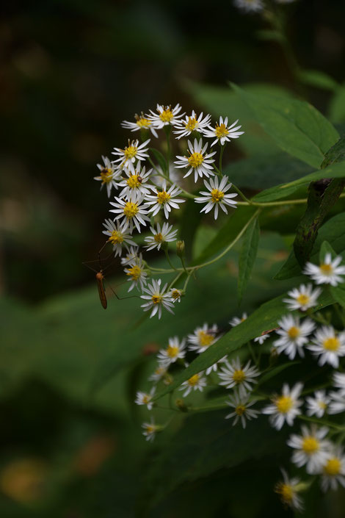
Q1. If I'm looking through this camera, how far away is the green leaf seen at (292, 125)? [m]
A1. 0.363 m

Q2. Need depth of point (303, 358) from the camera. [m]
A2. 0.354 m

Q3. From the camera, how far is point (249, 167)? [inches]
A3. 15.7 in

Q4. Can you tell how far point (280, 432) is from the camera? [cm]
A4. 34.6 cm

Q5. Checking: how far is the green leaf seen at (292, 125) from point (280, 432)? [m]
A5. 0.125 m

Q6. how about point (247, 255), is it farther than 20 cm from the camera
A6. yep

